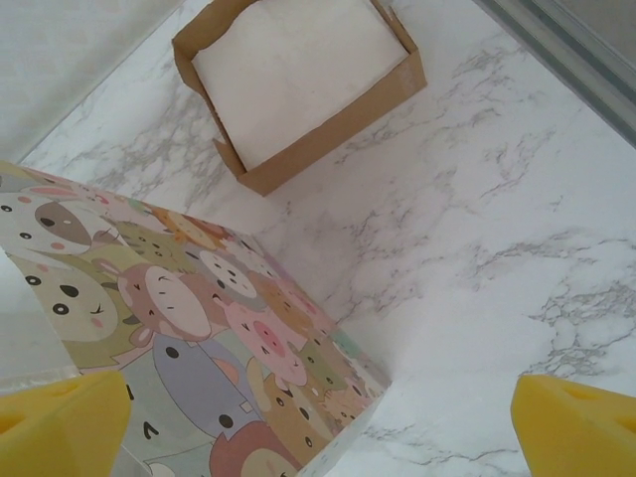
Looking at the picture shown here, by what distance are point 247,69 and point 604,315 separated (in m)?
0.419

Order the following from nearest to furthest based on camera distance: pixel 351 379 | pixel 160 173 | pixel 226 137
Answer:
pixel 351 379
pixel 226 137
pixel 160 173

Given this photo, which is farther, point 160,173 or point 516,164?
point 160,173

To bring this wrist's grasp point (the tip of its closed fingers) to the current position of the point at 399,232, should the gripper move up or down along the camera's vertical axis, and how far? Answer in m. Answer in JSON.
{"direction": "up", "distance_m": 0.045}

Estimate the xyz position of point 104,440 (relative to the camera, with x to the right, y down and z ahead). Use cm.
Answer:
(-4.7, 4.4, 8.5)

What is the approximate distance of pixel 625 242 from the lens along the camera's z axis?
0.302m

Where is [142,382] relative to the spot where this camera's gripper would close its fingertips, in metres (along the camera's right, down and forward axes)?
(-0.064, 0.015, 0.048)

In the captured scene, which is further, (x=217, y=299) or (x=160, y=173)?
(x=160, y=173)

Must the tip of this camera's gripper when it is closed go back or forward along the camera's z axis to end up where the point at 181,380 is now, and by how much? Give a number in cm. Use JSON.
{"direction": "forward", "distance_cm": 6.0}

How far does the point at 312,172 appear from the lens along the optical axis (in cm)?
41.4

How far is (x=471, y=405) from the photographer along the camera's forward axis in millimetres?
322

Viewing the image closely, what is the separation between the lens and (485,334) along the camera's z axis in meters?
0.327

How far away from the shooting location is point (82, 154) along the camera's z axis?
55.2 centimetres

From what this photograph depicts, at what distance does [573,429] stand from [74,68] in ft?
2.249

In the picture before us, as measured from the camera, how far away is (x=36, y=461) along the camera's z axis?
0.066 m

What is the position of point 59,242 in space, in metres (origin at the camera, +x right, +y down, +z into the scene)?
(-0.117, 0.001, 0.176)

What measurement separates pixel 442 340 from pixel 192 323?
0.231 metres

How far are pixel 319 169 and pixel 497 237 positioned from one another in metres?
0.185

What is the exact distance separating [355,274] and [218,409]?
0.240 m

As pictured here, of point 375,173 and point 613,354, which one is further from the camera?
point 375,173

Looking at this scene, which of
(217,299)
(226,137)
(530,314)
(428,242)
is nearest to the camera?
(217,299)

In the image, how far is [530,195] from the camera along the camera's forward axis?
33.3 cm

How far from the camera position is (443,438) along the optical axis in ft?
1.066

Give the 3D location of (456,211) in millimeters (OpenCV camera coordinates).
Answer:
(126, -28, 353)

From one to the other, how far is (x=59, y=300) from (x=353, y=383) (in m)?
0.196

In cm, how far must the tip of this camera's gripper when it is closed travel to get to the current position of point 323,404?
13.6

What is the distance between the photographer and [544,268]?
320mm
